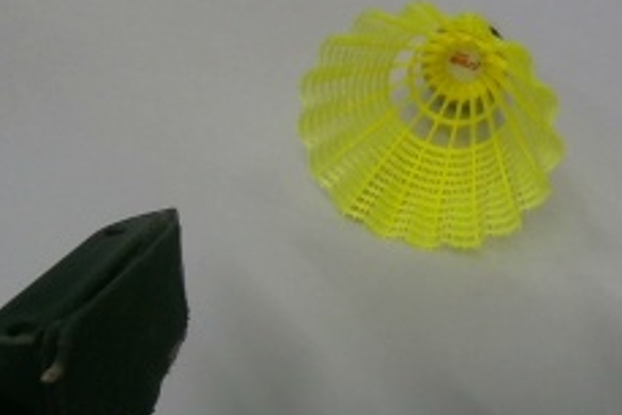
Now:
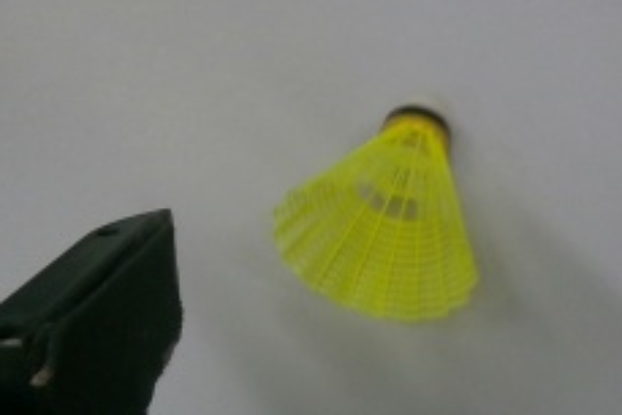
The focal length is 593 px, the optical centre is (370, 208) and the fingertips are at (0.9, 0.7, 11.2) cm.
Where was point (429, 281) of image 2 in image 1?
[477, 206]
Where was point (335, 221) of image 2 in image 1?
[372, 136]
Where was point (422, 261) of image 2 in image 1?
[470, 187]
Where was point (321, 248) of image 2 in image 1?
[356, 164]
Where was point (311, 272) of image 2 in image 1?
[343, 190]
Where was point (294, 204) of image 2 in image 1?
[324, 113]
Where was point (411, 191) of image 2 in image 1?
[462, 113]
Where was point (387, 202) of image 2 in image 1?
[434, 125]
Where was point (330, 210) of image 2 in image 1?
[366, 120]
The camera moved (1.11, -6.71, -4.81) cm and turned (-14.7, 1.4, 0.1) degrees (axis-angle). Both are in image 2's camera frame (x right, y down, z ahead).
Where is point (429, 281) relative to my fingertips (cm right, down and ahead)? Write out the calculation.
Same point in image 1: (477, 206)
Lens distortion: small
With the camera's turn undone = (477, 206) rotated by (14.7, -1.4, -0.1) degrees = (465, 50)
Parallax in y = 50 - 281 = -231 px
Pixels from centre = 50 - 208 = -158 px
Depth = (focal length · move down - pixels from centre · move ahead) / parallax = (593 · (-6.71) - (-158) · (-4.81)) / (-231) = (-3979.03 - 759.98) / (-231) = -4739.01 / (-231) = 20.5 cm
Right of the camera = (x - centre x) · depth / focal length = (429 - 370) · 20.5 / 593 = 2.0 cm
Down from the camera = (y - centre y) · depth / focal length = (281 - 208) · 20.5 / 593 = 2.5 cm
From the fingertips = (right, down, depth) - fingertips = (2.0, 2.5, 20.5) - (0.9, 0.7, 11.2) = (1.1, 1.8, 9.3) cm
Would closing now pinch that exact spot? no
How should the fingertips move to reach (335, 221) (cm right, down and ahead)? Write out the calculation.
Same point in image 1: (372, 136)
Lens distortion: small
With the camera's turn undone = (372, 136) rotated by (14.7, -1.4, -0.1) degrees = (357, -27)
Parallax in y = -27 - 221 = -248 px
Pixels from centre = -27 - 208 = -235 px
Depth = (focal length · move down - pixels from centre · move ahead) / parallax = (593 · (-6.71) - (-235) · (-4.81)) / (-248) = (-3979.03 - 1130.35) / (-248) = -5109.38 / (-248) = 20.6 cm
Right of the camera = (x - centre x) · depth / focal length = (335 - 370) · 20.6 / 593 = -1.2 cm
Down from the camera = (y - centre y) · depth / focal length = (221 - 208) · 20.6 / 593 = 0.5 cm
From the fingertips = (right, down, depth) - fingertips = (-1.2, 0.5, 20.6) - (0.9, 0.7, 11.2) = (-2.1, -0.2, 9.4) cm
Would closing now pinch that exact spot? no
